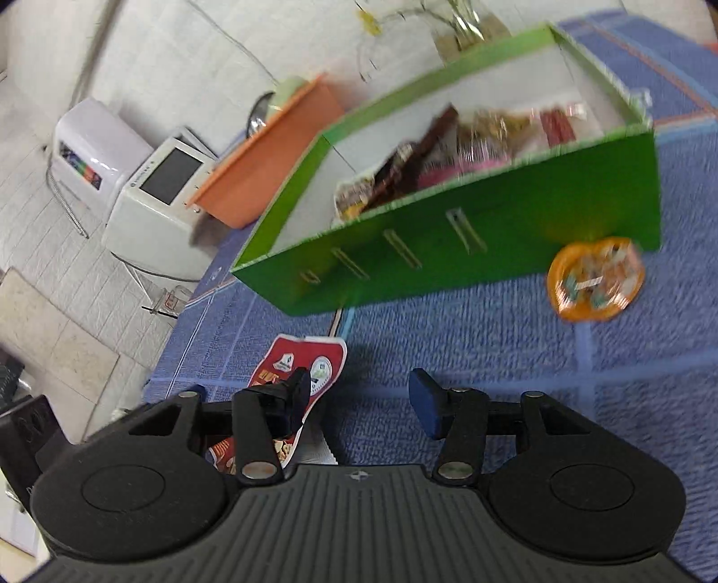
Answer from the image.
In terms of depth, which comes first from the camera: the point at x=500, y=487 or the point at x=344, y=312?
(1) the point at x=344, y=312
(2) the point at x=500, y=487
2

Range to the point at x=153, y=293?
(1) 39.5 inches
(2) 22.2 inches
1

Order the point at x=305, y=62 and the point at x=333, y=6 by distance to the camera: which is closest?
(1) the point at x=305, y=62
(2) the point at x=333, y=6
2

What is the distance between the camera and the point at x=169, y=67?
(1) 21.9 inches
(2) 11.1 inches
(3) 2.9 inches
(4) 5.6 inches
1

Distance of the point at x=344, y=312 relative to the point at x=305, y=62?
(1) 21.5 inches
(2) 12.8 inches
1

